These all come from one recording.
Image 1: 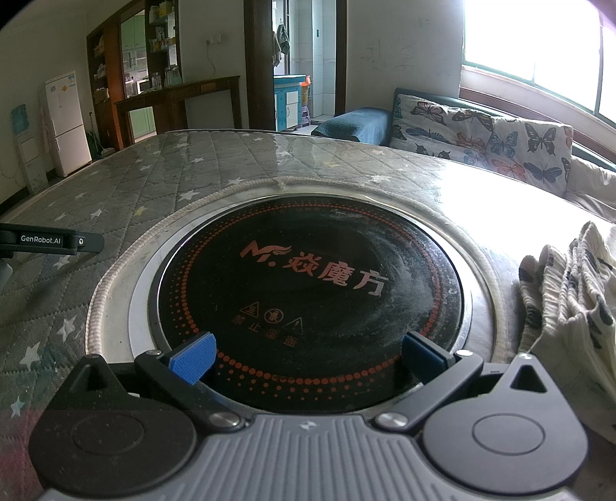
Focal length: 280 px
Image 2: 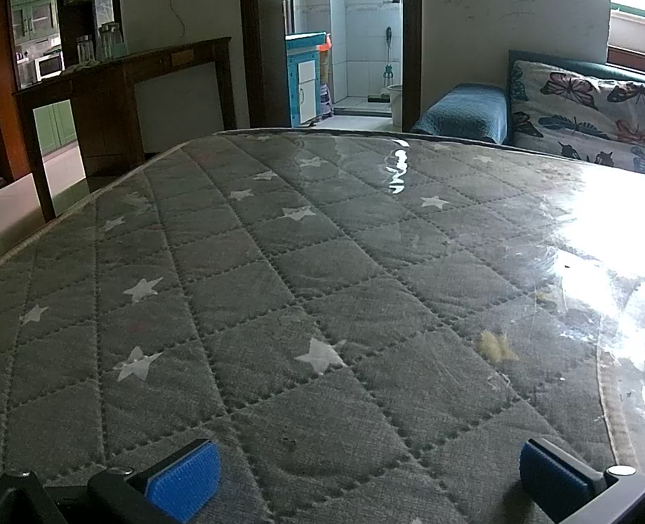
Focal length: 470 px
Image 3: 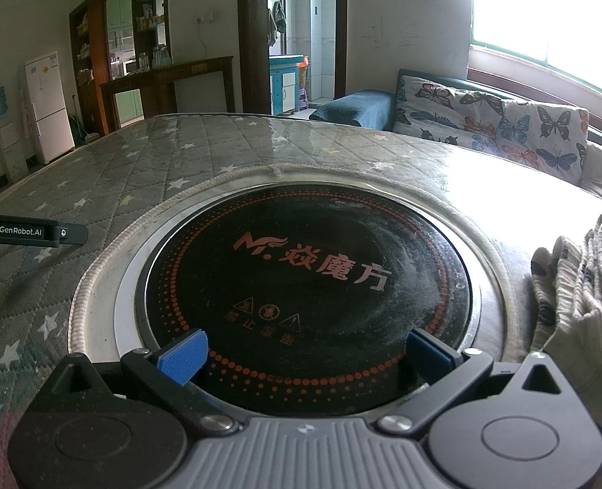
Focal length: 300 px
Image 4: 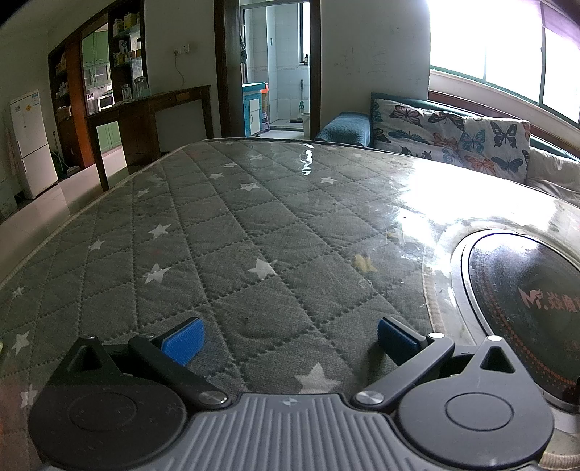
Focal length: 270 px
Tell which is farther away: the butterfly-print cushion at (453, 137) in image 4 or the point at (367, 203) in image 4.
The butterfly-print cushion at (453, 137) in image 4.
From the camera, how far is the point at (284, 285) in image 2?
25 centimetres.
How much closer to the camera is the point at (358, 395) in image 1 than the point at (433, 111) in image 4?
124 centimetres.
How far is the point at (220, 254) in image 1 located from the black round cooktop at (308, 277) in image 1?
8 centimetres.
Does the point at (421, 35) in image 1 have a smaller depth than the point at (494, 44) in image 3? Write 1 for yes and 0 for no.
1
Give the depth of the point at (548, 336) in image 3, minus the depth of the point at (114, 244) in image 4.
-8 centimetres.
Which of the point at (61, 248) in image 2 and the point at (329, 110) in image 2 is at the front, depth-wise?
The point at (61, 248) in image 2.
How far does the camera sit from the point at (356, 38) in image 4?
143 centimetres.
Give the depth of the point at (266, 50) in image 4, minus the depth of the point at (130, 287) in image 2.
303 centimetres.
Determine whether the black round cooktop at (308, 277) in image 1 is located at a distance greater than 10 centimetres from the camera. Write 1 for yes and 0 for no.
1
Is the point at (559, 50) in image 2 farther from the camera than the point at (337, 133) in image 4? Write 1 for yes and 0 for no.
1
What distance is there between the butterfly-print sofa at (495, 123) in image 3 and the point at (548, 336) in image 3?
162 centimetres.
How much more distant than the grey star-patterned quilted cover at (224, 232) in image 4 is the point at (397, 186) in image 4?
9 centimetres.
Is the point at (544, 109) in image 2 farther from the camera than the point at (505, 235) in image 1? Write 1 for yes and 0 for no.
1
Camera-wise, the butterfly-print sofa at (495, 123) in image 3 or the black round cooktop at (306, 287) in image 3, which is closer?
The black round cooktop.
